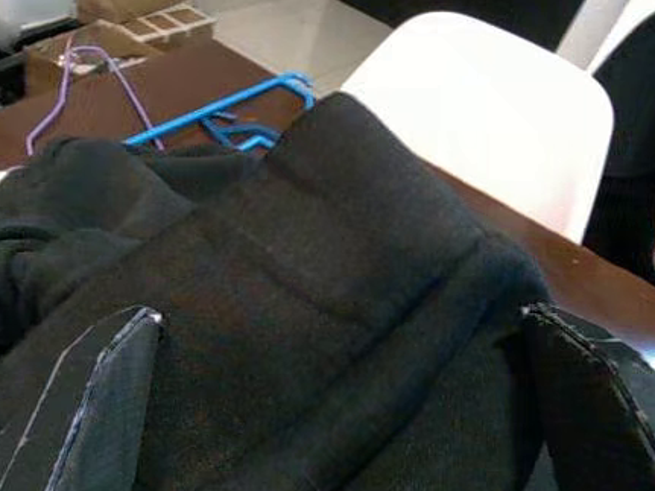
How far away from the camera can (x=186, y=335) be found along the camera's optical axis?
0.112 metres

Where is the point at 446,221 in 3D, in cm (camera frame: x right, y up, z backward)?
(2.2, 0.4, -11.6)

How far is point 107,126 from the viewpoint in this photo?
484 mm

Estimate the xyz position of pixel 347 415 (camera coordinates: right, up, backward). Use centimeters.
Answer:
(0.3, -2.7, -9.9)

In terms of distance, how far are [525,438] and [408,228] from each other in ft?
0.134

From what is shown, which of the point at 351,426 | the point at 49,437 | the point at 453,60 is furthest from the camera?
the point at 453,60

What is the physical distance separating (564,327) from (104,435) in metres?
0.068

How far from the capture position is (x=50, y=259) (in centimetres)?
14.4

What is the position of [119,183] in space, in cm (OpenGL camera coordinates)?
(-6.5, 1.9, -18.9)

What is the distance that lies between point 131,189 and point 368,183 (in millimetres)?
98

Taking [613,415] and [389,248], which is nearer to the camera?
[613,415]

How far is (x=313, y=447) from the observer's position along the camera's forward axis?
9.8cm

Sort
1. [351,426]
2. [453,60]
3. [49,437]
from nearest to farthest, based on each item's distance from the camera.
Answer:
[49,437] → [351,426] → [453,60]

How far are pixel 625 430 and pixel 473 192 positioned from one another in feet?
1.927

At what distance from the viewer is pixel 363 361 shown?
0.343ft

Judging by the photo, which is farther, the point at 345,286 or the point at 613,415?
the point at 345,286

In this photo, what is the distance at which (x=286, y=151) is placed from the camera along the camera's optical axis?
128 millimetres

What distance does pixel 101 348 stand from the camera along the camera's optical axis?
86 millimetres

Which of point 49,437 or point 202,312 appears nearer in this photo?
point 49,437

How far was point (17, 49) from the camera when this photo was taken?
45.19 inches

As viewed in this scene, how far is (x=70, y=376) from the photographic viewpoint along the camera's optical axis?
7.9 centimetres

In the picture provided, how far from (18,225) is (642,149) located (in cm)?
73.6

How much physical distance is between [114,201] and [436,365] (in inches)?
4.71
